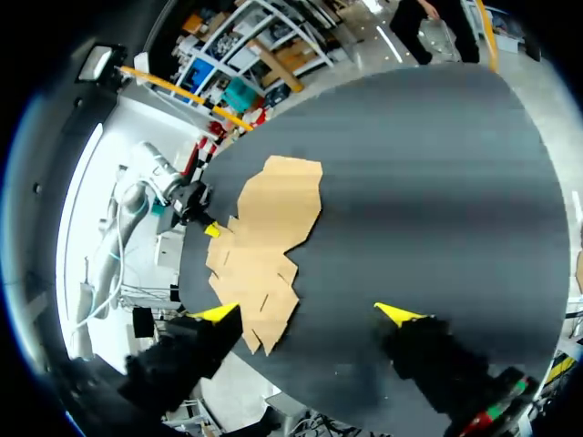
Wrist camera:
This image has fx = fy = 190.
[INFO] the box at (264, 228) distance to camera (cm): 39.9
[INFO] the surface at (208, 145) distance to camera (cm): 305.6
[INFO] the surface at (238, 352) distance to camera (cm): 37.3
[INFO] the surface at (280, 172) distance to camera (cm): 41.2
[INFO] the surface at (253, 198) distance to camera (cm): 45.3
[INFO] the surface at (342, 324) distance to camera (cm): 24.5
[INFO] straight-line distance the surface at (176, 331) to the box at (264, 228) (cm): 34.4
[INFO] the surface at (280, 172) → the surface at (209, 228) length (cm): 24.6
